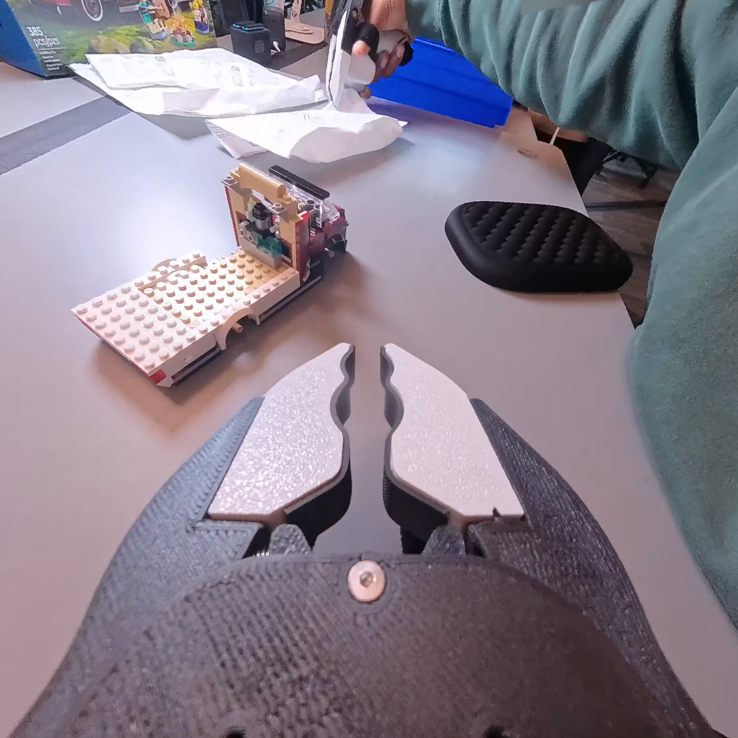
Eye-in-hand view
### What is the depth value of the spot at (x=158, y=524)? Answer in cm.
6.1 cm

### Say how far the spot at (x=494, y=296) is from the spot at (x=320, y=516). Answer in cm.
25.4 cm

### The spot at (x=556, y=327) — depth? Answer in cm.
26.1 cm

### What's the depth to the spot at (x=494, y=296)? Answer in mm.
272 mm

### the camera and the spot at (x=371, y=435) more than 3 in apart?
yes

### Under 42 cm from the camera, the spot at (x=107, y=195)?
yes

